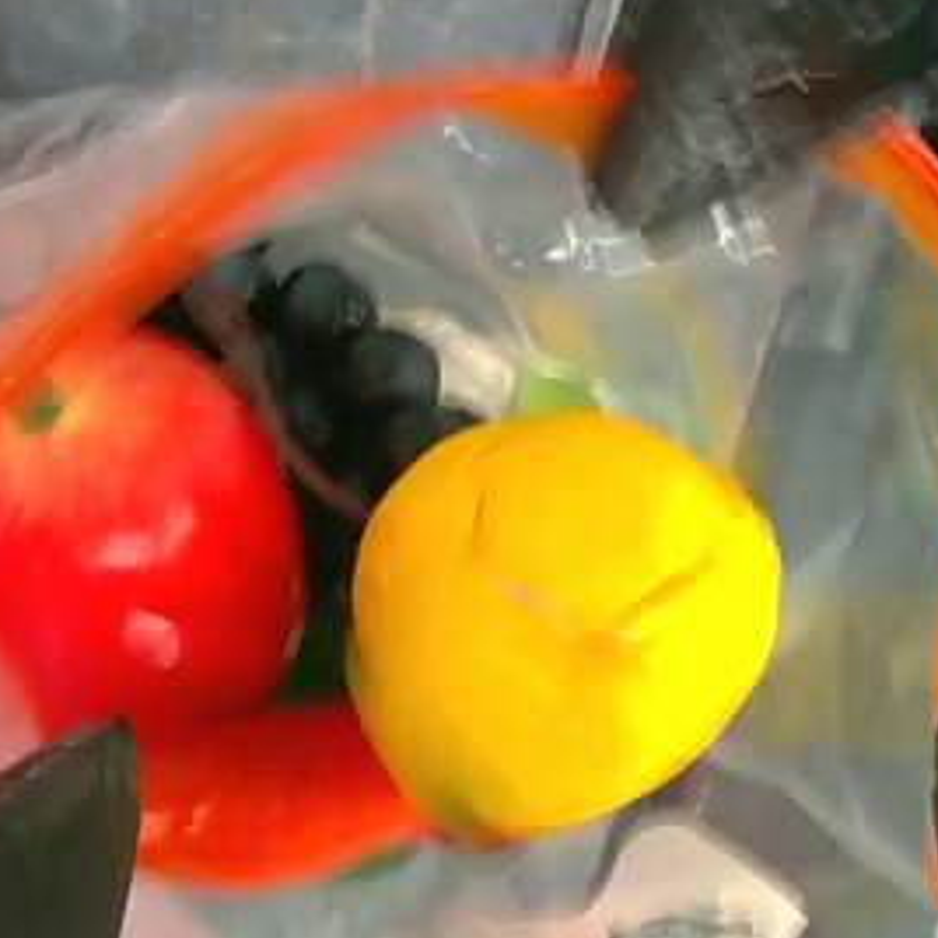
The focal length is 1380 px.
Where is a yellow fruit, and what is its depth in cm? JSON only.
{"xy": [568, 617], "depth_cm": 18.8}
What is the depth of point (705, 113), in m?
0.122
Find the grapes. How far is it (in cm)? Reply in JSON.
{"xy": [334, 369], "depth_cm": 23.1}
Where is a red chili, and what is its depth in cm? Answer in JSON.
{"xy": [267, 796], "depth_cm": 20.4}
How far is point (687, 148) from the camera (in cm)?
12.6
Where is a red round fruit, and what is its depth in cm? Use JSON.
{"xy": [89, 523], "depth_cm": 19.7}
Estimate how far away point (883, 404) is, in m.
0.183
